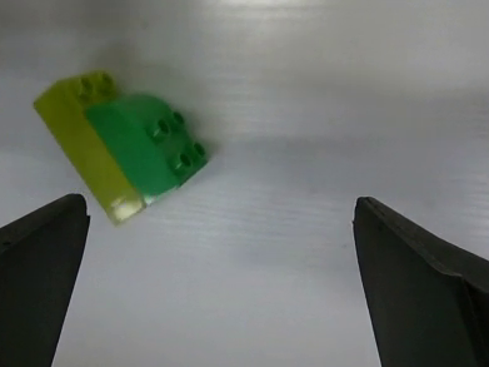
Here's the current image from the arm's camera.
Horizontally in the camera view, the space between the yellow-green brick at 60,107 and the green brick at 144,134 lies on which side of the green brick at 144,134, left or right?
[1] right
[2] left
2
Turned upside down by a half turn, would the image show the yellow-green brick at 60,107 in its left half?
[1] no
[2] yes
1
